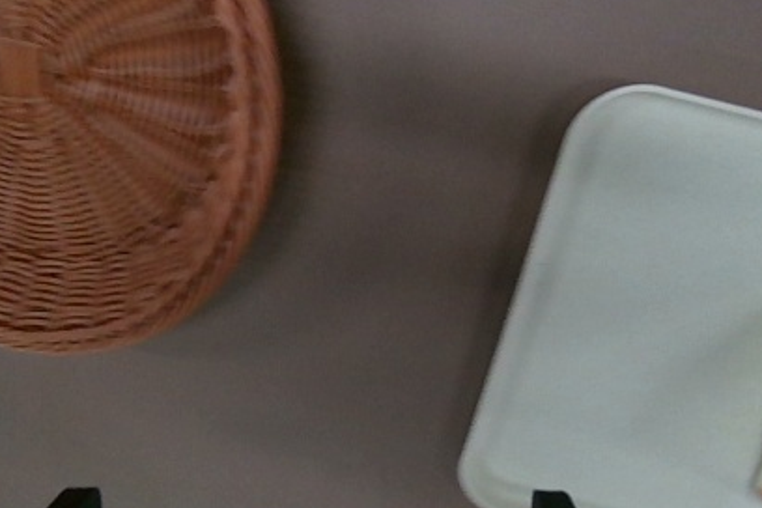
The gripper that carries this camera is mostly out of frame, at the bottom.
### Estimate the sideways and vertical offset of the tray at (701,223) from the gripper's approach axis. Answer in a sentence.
To center the tray at (701,223) on the tool axis, the gripper moves 17.6 cm to the right and 4.0 cm up.

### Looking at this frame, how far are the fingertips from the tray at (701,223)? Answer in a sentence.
Measured at the fingertips, my distance to the tray at (701,223) is 27.4 cm.

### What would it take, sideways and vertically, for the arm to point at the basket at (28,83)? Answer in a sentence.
Aligning the claw with the basket in the gripper's frame takes 16.9 cm to the left and 11.1 cm up.

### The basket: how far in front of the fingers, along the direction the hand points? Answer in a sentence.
The gripper's remaining advance to be level with the basket is 23.8 cm.

